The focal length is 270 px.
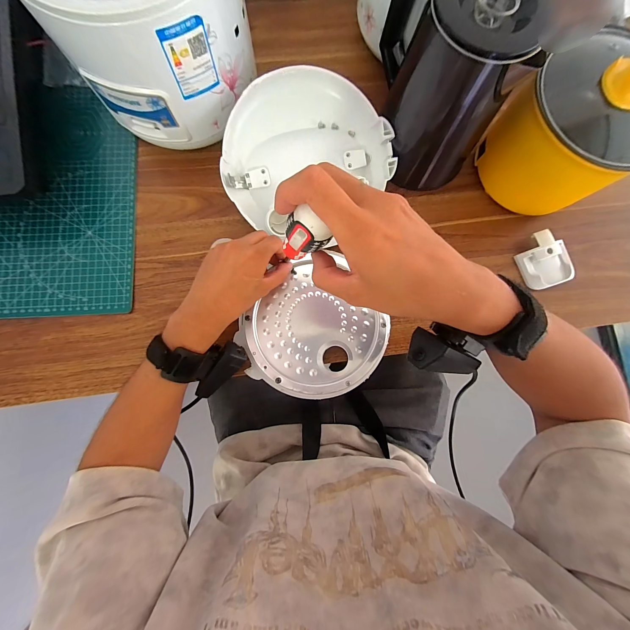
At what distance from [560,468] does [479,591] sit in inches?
4.74

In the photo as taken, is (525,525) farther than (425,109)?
No

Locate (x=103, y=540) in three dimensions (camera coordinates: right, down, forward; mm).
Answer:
(-181, 194, 232)

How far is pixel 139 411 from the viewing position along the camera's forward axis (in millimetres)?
271

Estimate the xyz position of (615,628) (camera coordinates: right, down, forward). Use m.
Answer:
(0.182, 0.190, 0.164)

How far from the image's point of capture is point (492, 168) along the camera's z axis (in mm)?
375

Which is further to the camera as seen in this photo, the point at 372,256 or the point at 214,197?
the point at 214,197

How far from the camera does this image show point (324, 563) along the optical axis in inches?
9.92

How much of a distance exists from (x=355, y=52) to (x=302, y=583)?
0.677m

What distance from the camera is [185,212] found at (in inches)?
15.12

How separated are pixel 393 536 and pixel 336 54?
25.96 inches

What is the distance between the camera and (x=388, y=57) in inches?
14.27

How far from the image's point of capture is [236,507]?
35.9 centimetres

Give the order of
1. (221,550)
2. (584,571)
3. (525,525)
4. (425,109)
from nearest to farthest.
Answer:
(584,571), (525,525), (221,550), (425,109)

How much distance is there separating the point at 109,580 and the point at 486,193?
1.963ft

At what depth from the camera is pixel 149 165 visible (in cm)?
39.4

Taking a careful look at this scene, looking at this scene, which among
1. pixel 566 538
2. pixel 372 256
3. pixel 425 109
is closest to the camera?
pixel 372 256

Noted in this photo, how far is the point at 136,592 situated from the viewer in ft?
0.690

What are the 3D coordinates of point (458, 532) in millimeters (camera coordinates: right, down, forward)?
(123, 185, 230)

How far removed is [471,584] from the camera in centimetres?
20.3

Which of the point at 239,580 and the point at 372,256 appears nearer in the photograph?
the point at 372,256

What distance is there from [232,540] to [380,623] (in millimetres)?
169

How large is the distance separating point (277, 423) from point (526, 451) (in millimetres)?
366
